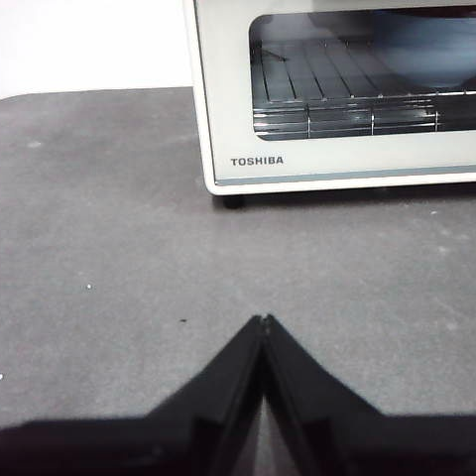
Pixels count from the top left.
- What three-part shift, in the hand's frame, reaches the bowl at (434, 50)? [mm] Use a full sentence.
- Using the gripper's own axes, the move from the fingertips to the bowl is 119 millimetres to the right, 84 millimetres up and 237 millimetres forward.
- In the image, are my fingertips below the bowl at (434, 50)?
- Yes.
